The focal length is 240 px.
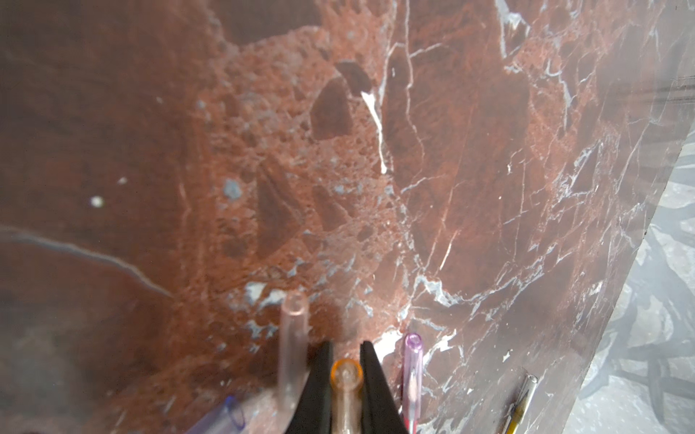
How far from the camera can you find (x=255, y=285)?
0.075 meters

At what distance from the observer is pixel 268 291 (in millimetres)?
78

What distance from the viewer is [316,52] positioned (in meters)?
0.068

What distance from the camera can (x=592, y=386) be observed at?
1.587 feet

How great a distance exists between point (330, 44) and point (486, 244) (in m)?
0.129

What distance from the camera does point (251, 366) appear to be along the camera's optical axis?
0.081 m

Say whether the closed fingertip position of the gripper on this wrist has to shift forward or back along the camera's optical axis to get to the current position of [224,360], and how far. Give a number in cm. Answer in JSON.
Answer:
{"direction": "back", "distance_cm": 2.0}

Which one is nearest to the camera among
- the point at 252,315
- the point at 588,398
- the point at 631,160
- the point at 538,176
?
the point at 252,315

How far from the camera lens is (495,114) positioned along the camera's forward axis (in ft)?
0.386

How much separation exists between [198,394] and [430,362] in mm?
120

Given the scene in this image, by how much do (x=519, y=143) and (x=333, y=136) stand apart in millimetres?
117

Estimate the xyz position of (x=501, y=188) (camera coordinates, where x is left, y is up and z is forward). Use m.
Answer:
(-0.088, 0.014, 0.137)

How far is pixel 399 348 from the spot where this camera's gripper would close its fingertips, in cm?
4.0

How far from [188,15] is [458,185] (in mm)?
112

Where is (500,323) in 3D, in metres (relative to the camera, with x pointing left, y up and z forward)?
(-0.115, -0.075, 0.180)

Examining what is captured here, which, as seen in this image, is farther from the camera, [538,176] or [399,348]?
[538,176]

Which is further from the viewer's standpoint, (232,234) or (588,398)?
(588,398)

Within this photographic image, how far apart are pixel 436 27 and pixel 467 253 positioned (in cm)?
10.2

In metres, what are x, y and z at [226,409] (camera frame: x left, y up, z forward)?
(0.038, -0.058, 0.078)

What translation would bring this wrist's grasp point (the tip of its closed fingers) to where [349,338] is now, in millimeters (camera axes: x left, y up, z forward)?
(-2, 3, 7)

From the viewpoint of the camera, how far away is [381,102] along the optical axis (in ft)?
0.273

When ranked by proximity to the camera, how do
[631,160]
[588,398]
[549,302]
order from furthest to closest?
[588,398], [631,160], [549,302]

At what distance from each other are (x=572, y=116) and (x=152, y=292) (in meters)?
0.239

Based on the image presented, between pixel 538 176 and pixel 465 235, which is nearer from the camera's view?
pixel 465 235

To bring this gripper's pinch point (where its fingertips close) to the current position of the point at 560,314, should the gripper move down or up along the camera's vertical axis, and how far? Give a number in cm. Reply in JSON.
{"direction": "down", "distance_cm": 4.9}

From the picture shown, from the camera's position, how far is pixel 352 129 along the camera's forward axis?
0.080 m

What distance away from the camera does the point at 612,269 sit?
346mm
